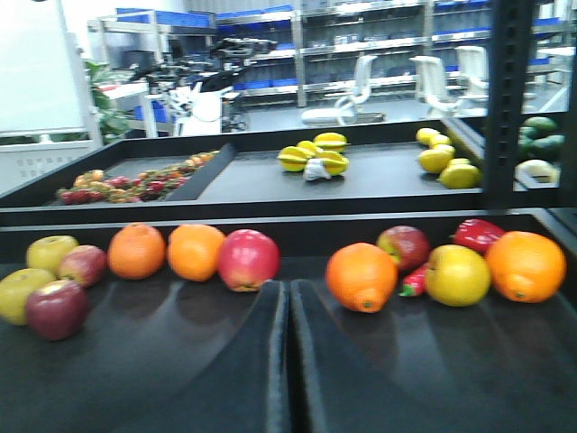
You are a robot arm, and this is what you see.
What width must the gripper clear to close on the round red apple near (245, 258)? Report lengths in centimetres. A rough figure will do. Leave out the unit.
9
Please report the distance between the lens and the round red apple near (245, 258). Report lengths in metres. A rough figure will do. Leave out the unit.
0.66
